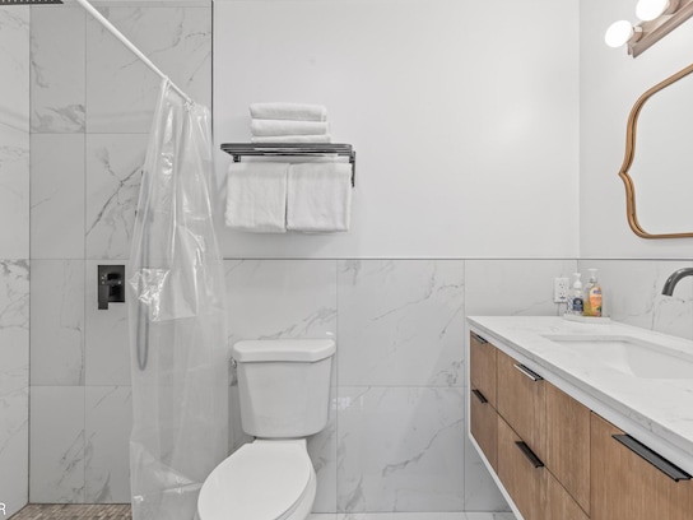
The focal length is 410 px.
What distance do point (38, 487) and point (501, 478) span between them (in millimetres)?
1923

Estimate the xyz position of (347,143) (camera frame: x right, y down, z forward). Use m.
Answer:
(0.00, -0.51, 1.78)

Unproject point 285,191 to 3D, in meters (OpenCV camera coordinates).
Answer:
(-0.24, -0.27, 1.63)

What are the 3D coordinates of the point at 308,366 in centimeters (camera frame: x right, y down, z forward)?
(-15, 42, 159)

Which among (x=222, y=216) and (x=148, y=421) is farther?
(x=222, y=216)

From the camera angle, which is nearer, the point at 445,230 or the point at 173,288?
the point at 173,288

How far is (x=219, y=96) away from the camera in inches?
71.5

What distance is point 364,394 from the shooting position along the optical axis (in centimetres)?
177

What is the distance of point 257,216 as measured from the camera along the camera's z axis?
1.64 m

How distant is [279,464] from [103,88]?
5.68 ft

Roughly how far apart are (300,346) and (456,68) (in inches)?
54.1

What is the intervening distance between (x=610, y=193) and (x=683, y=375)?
794mm

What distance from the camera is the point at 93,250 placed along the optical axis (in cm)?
182

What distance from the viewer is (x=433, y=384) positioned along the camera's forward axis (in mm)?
1772

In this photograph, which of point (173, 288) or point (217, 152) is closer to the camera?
point (173, 288)

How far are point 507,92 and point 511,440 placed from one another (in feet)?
4.63

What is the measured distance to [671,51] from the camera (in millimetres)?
1263

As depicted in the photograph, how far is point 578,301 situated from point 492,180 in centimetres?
62

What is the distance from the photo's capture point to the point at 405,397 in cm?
177

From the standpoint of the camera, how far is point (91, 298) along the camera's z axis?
182 cm

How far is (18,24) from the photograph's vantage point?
178cm
